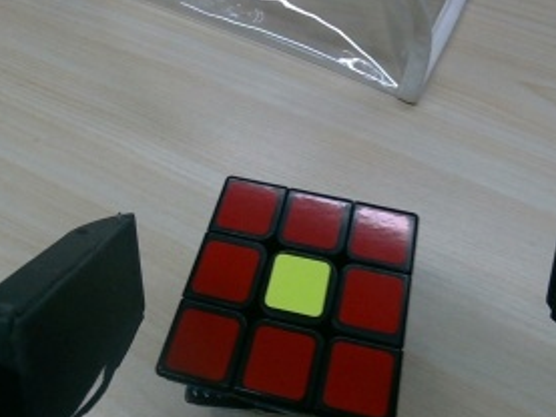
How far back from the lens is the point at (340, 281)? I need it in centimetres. 11.1 cm
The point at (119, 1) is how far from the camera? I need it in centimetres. 25.3 cm
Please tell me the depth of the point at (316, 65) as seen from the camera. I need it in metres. 0.223 m
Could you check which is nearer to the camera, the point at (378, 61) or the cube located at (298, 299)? The cube located at (298, 299)
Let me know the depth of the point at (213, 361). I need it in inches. 4.1 in
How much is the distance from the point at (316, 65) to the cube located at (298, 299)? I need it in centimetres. 15.0 cm
